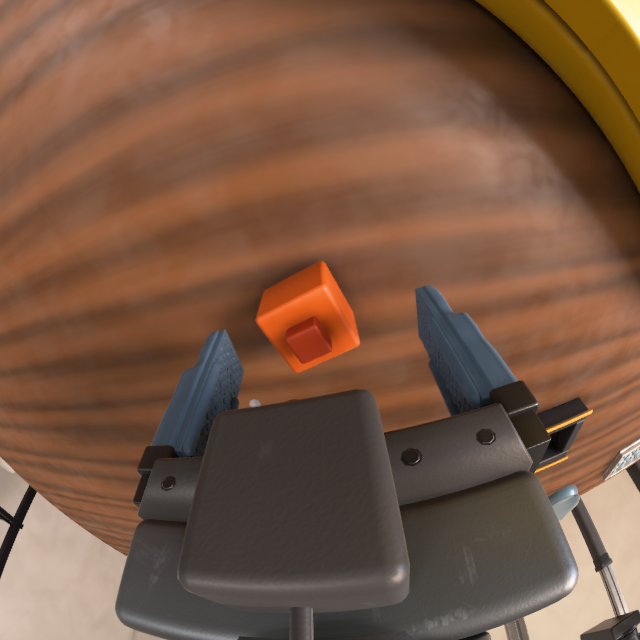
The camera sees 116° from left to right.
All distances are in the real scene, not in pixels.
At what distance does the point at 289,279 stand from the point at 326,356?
0.175ft

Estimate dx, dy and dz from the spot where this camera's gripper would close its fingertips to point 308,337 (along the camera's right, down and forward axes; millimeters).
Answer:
(-8, 3, 8)

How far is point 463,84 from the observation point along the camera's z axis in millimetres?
140

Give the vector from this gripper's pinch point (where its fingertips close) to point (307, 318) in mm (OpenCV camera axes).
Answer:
(-9, -7, 16)

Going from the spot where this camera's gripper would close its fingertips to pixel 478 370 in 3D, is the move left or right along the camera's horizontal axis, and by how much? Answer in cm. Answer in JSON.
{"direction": "right", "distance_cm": 4.8}

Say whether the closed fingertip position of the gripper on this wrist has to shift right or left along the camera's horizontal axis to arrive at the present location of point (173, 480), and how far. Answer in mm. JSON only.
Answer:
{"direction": "left", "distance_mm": 40}

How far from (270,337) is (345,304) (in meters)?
0.052

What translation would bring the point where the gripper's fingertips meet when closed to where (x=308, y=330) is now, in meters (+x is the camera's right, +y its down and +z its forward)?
(-0.008, -0.001, 0.006)

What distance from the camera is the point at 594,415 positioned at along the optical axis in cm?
31.6

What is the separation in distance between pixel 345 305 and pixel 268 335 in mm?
51

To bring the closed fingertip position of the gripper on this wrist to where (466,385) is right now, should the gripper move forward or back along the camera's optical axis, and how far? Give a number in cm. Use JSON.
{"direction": "back", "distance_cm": 6.9}

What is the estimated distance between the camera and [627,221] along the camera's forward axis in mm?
178

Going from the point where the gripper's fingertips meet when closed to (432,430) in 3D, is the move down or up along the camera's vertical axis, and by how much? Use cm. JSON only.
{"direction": "down", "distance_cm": 1.9}

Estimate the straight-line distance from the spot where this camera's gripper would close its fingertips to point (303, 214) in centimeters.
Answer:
7.5

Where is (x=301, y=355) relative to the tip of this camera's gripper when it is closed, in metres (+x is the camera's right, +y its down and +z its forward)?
(-0.012, 0.013, 0.014)

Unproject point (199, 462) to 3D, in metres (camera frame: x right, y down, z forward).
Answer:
(-0.032, 0.037, 0.073)

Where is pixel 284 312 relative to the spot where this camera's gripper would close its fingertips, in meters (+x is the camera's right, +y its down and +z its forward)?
(-0.021, -0.010, 0.014)

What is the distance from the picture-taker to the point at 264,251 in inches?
7.66

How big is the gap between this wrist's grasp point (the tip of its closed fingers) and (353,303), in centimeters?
6.4

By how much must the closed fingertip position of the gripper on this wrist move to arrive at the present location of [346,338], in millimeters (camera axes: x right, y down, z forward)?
(13, 5, 24)
